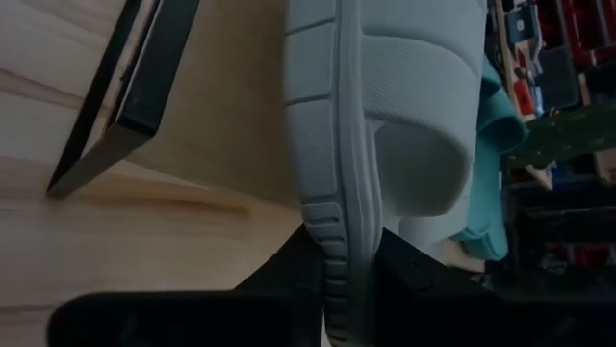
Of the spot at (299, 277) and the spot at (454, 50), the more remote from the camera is the spot at (454, 50).
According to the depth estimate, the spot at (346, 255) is 8 centimetres from the camera.
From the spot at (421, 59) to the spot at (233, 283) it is 28 centimetres.
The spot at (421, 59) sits 8 centimetres from the camera.
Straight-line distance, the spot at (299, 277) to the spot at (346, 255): 2 centimetres.
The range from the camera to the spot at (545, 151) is 43 centimetres.
